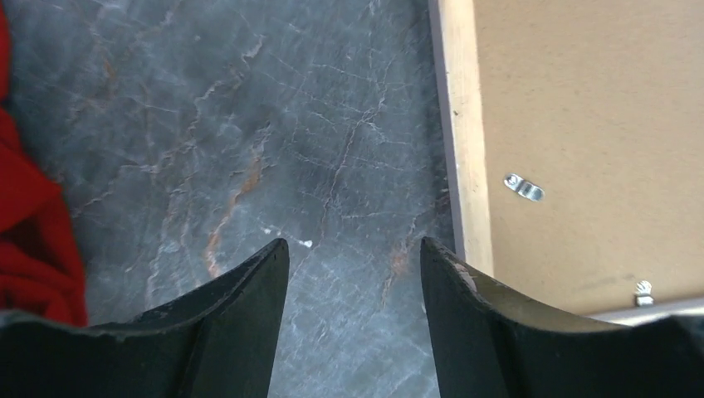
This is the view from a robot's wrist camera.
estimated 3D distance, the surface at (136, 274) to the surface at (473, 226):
20.1cm.
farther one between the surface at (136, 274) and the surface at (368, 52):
The surface at (136, 274).
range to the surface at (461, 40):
16.9cm.
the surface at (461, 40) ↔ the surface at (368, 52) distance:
4.5cm.
